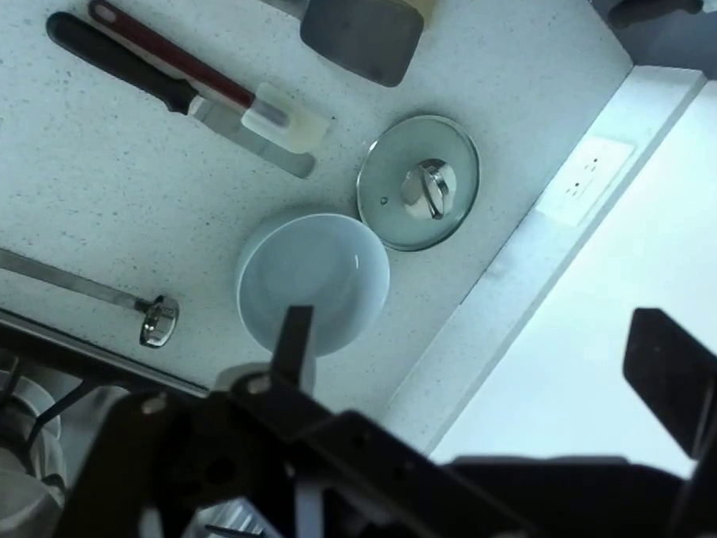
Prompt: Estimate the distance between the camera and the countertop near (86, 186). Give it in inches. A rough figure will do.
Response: around 22 inches

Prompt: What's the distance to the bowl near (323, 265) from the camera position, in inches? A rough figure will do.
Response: around 27 inches

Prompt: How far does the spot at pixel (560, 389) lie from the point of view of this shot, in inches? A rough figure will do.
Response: around 26 inches

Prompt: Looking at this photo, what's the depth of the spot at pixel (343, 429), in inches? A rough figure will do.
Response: around 4 inches

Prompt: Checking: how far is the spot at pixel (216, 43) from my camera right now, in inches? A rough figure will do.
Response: around 22 inches

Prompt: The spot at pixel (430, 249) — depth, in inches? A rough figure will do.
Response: around 30 inches

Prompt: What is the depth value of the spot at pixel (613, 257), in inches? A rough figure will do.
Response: around 27 inches

